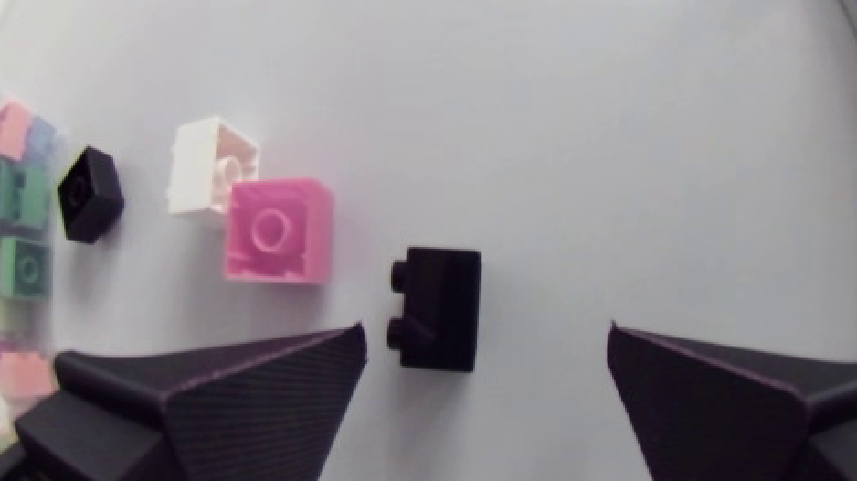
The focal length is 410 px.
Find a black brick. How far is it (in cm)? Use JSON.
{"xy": [433, 308], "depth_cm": 10.4}
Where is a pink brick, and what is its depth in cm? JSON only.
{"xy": [278, 227], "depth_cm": 11.9}
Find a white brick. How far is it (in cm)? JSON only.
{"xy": [212, 165], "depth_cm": 11.0}
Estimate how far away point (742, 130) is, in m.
0.15
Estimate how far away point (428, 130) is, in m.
0.14
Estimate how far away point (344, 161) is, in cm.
14.1
